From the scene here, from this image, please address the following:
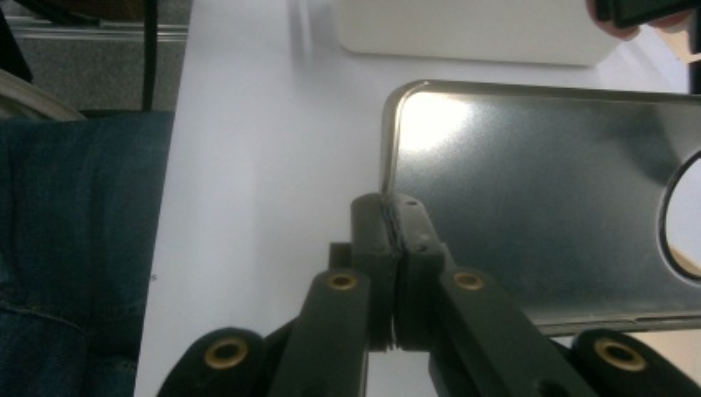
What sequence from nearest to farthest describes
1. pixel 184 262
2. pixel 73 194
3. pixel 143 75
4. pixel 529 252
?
1. pixel 529 252
2. pixel 184 262
3. pixel 73 194
4. pixel 143 75

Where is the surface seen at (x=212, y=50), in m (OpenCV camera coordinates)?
(-0.108, -0.116, 0.281)

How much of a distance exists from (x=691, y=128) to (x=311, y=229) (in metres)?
0.19

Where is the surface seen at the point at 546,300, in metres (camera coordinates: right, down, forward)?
(0.088, 0.046, 0.161)

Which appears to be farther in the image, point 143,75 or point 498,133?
point 143,75

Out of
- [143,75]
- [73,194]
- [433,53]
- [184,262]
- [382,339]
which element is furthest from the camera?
[143,75]

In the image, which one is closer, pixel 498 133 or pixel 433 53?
pixel 498 133

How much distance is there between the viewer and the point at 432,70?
0.31 m

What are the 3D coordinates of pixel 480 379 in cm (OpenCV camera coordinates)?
(2.0, 2.8, 5.5)

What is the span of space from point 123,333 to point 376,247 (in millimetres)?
263

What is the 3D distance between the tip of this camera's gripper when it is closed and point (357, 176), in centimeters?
13.4

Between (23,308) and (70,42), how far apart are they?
3.886ft

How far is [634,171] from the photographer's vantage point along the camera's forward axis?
0.16 meters

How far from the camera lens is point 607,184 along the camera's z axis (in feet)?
0.52

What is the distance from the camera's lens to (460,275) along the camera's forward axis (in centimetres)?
7.6

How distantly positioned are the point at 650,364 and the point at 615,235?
13.4 centimetres

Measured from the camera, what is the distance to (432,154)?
0.449 ft

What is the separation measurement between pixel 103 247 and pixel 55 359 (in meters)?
0.07

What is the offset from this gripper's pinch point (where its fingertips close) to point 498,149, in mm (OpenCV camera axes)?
(50, -26, 30)

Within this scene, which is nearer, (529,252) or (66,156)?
(529,252)

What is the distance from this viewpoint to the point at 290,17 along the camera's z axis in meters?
0.32

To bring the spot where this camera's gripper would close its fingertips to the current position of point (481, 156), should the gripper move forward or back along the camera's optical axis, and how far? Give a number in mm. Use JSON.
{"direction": "forward", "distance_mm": 29}

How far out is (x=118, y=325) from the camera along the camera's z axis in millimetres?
261

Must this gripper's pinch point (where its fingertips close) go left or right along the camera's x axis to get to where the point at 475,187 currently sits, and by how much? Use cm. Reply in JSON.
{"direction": "right", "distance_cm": 4.1}

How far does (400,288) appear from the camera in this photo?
0.08m

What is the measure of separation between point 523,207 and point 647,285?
7.9 cm

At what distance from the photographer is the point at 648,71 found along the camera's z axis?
362 mm
